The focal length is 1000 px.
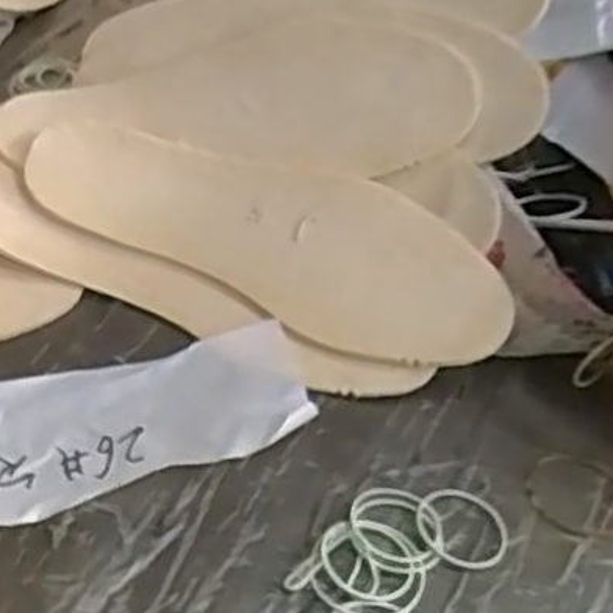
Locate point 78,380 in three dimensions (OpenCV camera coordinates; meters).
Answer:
(-0.117, 0.038, 0.503)

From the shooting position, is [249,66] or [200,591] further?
[249,66]

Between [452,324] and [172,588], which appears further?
[452,324]

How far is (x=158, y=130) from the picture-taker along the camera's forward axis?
1.876 ft

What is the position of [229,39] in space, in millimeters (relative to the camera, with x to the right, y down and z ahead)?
(-48, -163, 610)

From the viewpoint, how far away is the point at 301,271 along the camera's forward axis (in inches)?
21.43

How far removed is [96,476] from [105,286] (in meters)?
0.126

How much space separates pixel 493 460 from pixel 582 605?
0.265 ft

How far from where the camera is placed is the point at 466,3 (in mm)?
554

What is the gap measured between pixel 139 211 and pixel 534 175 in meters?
0.226

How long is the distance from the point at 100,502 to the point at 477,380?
208 millimetres

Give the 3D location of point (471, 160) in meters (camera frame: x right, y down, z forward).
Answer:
(0.089, -0.080, 0.558)

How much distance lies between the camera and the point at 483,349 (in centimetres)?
51.2

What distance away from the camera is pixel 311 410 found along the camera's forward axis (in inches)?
19.41

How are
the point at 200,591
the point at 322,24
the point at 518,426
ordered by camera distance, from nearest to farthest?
the point at 200,591 → the point at 518,426 → the point at 322,24

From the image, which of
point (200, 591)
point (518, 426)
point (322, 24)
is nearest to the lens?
point (200, 591)

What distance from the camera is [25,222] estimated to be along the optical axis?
54.8 centimetres

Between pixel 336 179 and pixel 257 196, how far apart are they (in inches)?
1.78

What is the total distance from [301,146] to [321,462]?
0.184 m

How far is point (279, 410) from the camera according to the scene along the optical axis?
0.490 metres

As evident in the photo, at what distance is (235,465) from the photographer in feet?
1.548

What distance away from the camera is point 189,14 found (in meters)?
0.620

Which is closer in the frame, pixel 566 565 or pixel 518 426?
pixel 566 565
